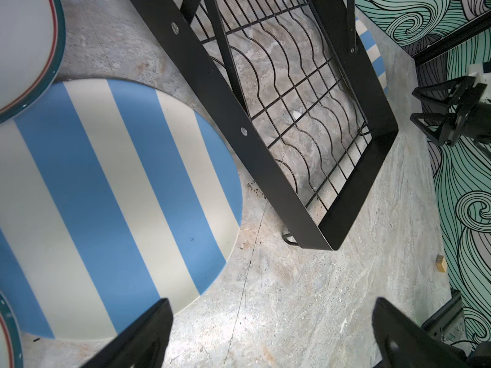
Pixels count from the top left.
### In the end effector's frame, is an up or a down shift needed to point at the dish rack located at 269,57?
Move the gripper up.

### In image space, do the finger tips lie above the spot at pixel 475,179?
No.

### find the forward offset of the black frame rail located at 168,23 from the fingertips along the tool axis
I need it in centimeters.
15.3cm or so.

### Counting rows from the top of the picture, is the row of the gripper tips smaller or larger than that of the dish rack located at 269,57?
The row number is larger for the gripper tips.

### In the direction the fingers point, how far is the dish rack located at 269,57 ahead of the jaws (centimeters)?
The dish rack: 26.1cm.

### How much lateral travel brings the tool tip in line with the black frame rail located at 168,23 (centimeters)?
It's 8.5cm to the left.

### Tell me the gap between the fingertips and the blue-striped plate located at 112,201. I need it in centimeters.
I estimate 16.3cm.

